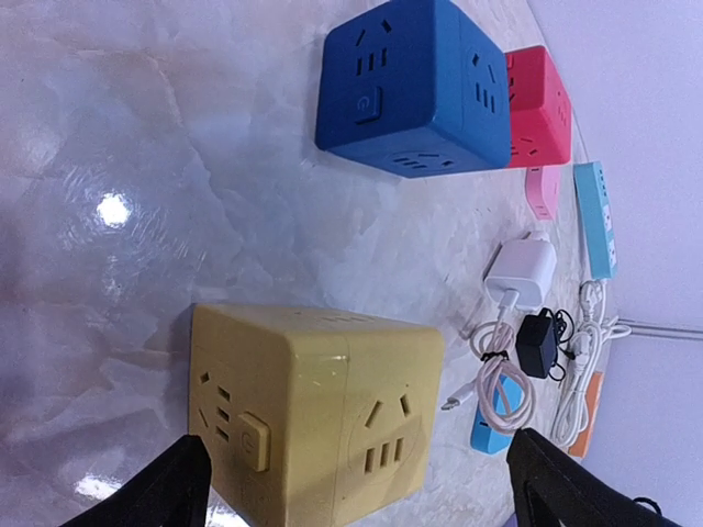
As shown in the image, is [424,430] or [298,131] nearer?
[424,430]

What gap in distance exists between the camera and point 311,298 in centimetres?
15.6

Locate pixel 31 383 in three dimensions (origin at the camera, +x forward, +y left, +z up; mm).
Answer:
(82, 94, -35)

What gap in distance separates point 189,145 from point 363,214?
8.4 centimetres

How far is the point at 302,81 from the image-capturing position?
0.484ft

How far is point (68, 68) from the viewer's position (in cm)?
8.5

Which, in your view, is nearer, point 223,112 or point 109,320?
point 109,320

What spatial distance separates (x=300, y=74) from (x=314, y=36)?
0.022m

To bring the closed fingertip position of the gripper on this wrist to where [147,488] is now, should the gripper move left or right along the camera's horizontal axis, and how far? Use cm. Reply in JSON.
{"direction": "left", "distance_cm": 4.5}

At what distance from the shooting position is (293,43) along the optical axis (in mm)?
143

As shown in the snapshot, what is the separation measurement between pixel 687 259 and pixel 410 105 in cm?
79.2

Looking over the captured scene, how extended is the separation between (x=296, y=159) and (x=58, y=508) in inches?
6.13

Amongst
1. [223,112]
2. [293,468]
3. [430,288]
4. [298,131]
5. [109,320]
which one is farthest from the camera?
[430,288]

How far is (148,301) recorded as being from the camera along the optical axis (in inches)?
4.33

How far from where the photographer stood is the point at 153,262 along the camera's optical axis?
11.1cm

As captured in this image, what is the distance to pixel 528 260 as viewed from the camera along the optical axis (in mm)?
246

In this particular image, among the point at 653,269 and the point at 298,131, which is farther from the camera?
the point at 653,269

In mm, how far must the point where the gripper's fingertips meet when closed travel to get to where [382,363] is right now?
26

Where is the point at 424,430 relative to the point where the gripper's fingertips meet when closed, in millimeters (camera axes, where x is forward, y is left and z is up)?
(19, -21, -2)

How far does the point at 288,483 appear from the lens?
0.078m

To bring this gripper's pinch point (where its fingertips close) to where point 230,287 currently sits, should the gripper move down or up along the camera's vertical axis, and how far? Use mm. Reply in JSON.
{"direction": "up", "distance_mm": 43}

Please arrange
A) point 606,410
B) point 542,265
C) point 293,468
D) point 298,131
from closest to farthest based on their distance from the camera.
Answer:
point 293,468 < point 298,131 < point 542,265 < point 606,410

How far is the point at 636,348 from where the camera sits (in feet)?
2.784

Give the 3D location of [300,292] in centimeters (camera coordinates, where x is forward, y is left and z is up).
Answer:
(15.2, 2.1, -1.1)

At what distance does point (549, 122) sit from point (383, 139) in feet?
0.432

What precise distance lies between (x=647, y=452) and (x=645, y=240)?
538mm

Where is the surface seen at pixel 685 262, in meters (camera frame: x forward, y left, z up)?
(0.582, -0.674, 0.002)
